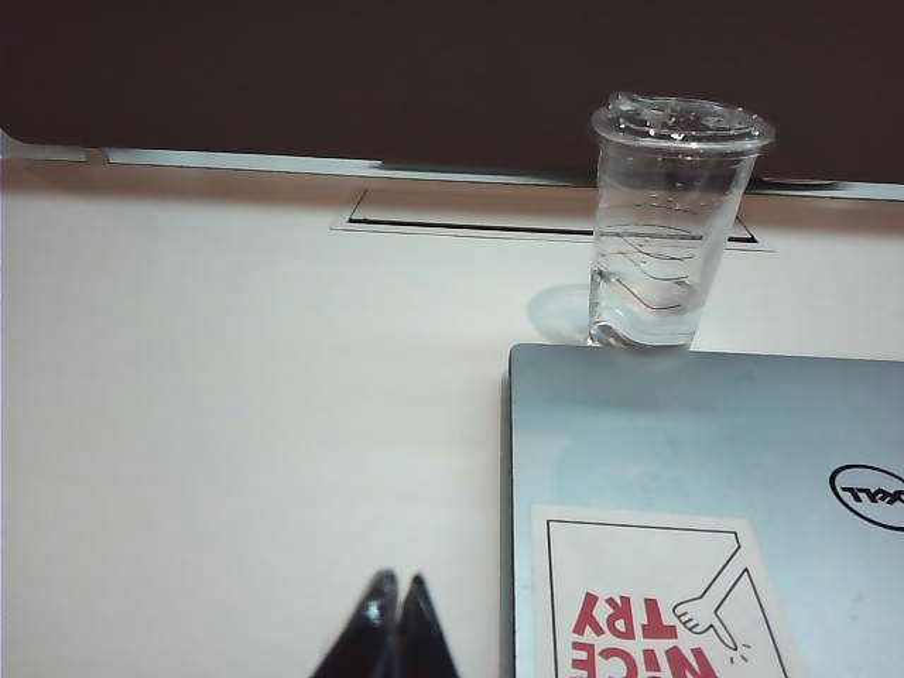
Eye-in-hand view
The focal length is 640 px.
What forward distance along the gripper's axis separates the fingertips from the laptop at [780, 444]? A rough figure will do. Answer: The laptop at [780, 444]: 19 cm.
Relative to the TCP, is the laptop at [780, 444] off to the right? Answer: Yes.
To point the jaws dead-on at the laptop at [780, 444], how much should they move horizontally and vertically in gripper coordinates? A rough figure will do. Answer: Move the gripper 16 cm to the right and 12 cm down.
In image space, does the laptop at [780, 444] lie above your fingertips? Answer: Yes.
